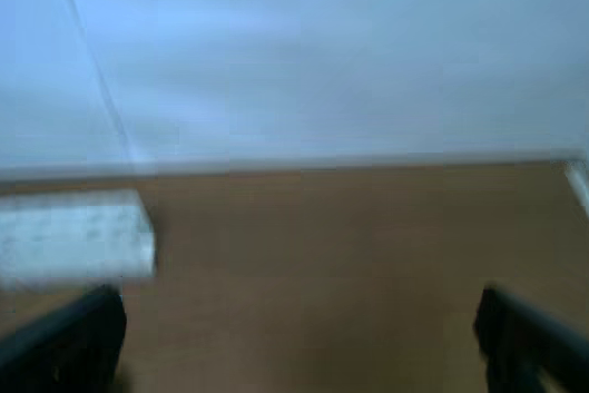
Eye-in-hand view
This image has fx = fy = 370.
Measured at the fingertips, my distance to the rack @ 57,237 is 40.2cm.
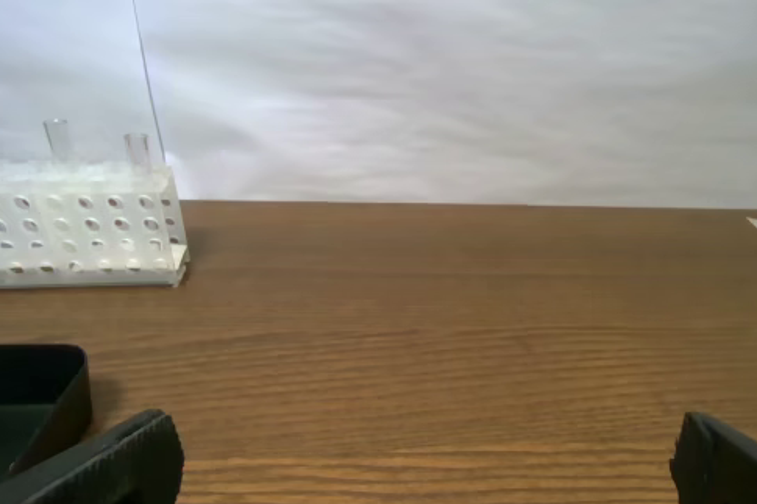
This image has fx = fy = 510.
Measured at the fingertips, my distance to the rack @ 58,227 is 43.1cm.
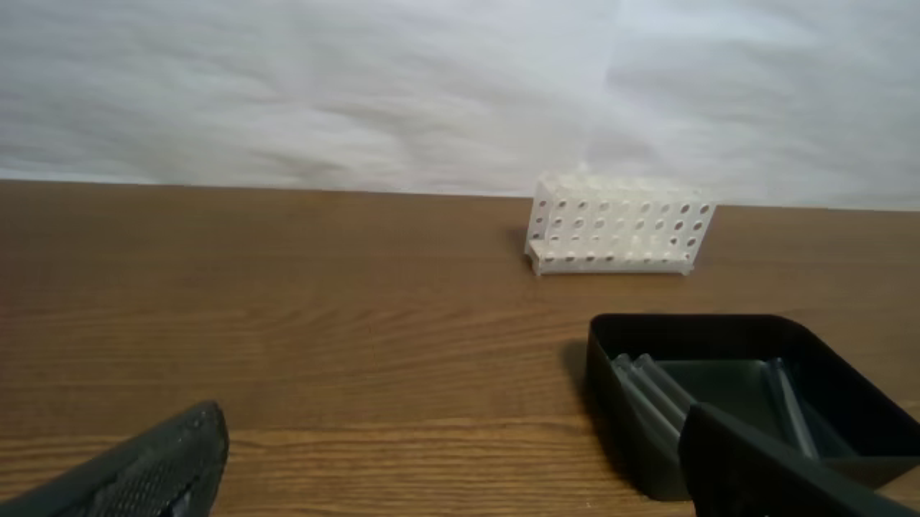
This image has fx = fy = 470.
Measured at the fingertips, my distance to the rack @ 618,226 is 41.9cm.
